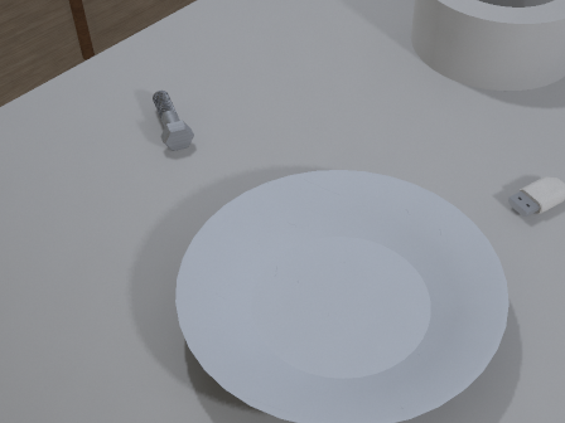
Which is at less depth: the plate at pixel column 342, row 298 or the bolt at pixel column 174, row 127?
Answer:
the plate
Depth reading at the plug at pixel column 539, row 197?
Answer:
roughly 408 millimeters
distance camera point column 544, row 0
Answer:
roughly 524 millimeters
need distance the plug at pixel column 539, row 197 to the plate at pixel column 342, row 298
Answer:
roughly 123 millimeters
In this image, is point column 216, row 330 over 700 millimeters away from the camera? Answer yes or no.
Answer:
no
